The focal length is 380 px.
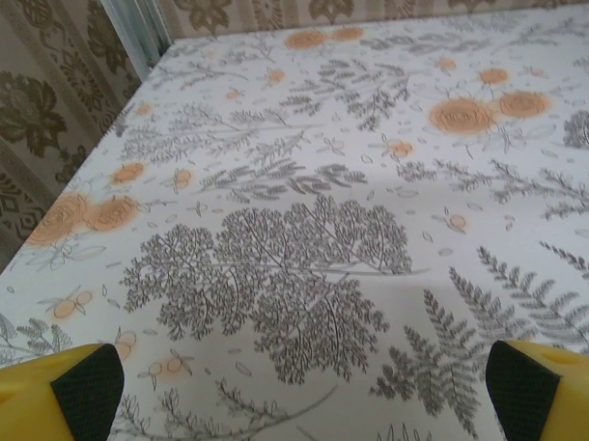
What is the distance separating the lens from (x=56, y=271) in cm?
22.1

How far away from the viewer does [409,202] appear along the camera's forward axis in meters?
0.21

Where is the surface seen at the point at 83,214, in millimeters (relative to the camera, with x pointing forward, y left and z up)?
(250, 141, 4)

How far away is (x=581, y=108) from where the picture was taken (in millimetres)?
241

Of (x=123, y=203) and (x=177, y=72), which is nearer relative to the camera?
(x=123, y=203)

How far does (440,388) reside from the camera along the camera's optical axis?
149mm

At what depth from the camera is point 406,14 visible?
15.46 inches

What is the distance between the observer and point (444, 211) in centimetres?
20.5

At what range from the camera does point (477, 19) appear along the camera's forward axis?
337mm

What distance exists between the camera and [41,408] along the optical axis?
0.07 m

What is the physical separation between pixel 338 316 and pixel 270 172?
11.1 centimetres

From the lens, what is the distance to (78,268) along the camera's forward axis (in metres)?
0.22

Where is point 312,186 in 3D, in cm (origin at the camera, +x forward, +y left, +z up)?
(23.3, -1.1, 2.1)

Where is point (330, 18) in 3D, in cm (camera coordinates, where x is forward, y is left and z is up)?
(40.9, -3.9, 22.0)

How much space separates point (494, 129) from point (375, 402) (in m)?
0.19

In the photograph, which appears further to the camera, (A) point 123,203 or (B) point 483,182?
(A) point 123,203

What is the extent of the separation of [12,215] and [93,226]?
0.395 feet

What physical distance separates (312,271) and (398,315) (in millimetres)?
48

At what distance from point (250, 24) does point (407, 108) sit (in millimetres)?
254

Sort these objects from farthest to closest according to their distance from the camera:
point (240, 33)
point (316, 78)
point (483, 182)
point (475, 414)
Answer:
point (240, 33), point (316, 78), point (483, 182), point (475, 414)

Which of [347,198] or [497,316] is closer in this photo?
[497,316]

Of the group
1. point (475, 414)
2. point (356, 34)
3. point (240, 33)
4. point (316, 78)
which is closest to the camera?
point (475, 414)

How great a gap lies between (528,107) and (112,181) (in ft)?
0.96
